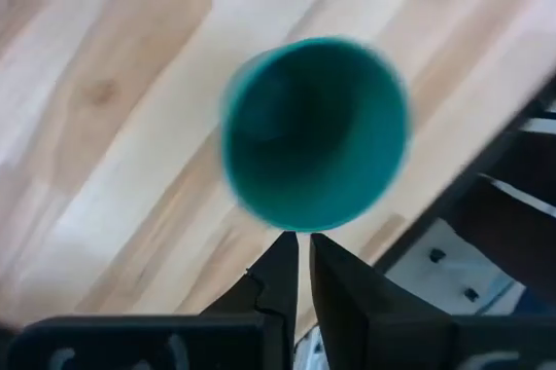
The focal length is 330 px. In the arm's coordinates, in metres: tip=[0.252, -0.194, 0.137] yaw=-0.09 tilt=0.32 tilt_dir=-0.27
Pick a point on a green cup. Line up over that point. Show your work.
Green cup: pixel (315, 114)
Spot straight below the gripper: (265, 194)
Offset right in the picture: about 0.050 m
Offset up in the picture: about 0.022 m
Picture right, in the arm's axes = (cos(yaw), sin(yaw)) = (cos(-0.09), sin(-0.09)) = (0.996, -0.090)
Picture up, in the arm's axes = (-sin(yaw), cos(yaw)) = (0.090, 0.996)
Move = offset right * picture right + offset up * picture up = 0.050 * (0.996, -0.090) + 0.022 * (0.090, 0.996) = (0.052, 0.017) m
New position = tip + move = (0.252, -0.194) + (0.052, 0.017) = (0.304, -0.177) m
Distance to move = sqrt(0.052^2 + 0.017^2) = 0.055 m
Lined up before the move (within 0.02 m)? 0.055 >= 0.02, so no
